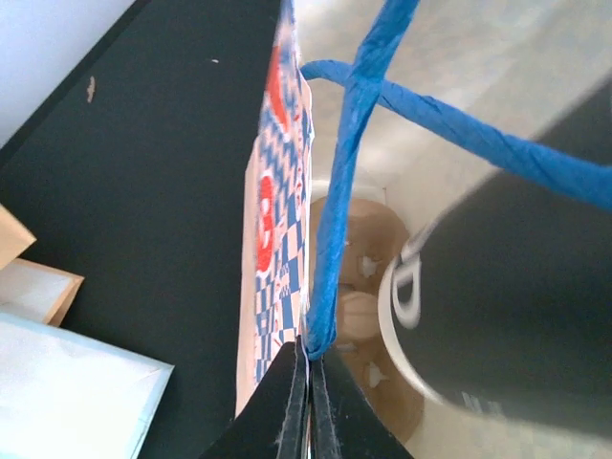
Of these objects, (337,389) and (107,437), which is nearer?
(337,389)

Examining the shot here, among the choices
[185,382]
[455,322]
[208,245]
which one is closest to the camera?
[455,322]

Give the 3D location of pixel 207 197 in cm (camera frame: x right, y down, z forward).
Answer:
(-11.3, -3.9, 42.3)

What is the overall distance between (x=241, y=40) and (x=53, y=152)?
27.4 centimetres

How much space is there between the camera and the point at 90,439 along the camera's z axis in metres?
0.306

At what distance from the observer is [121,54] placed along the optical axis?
0.495 metres

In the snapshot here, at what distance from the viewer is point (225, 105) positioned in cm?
46.0

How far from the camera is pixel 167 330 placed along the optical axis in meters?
0.381

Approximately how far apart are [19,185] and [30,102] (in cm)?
11.6

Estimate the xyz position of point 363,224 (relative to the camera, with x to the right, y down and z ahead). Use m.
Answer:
(0.057, -0.008, 0.384)

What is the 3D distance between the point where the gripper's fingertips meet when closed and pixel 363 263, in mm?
288

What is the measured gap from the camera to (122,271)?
0.402 m

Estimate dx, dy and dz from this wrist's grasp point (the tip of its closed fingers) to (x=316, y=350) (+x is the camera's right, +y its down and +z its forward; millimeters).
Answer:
(2, -7, -12)

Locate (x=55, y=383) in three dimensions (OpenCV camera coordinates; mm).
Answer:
(-219, 132, 323)

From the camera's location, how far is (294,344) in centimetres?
8.7

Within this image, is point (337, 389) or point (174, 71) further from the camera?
point (174, 71)

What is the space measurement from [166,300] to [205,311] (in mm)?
43

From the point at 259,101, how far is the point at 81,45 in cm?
26.2

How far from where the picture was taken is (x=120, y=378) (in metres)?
0.342

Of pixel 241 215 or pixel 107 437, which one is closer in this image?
pixel 107 437

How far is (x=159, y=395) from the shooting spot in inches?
13.61

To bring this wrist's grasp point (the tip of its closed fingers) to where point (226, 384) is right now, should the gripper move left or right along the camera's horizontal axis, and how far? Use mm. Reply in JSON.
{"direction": "left", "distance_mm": 79}

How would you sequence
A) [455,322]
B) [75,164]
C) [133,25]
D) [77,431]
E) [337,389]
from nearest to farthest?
[337,389] → [455,322] → [77,431] → [75,164] → [133,25]

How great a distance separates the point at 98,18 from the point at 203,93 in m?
0.193

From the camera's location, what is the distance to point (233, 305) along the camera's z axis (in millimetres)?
385

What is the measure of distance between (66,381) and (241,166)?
10.59 inches

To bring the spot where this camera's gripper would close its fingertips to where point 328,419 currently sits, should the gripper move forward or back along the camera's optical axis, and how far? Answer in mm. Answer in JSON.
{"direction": "back", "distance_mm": 39}
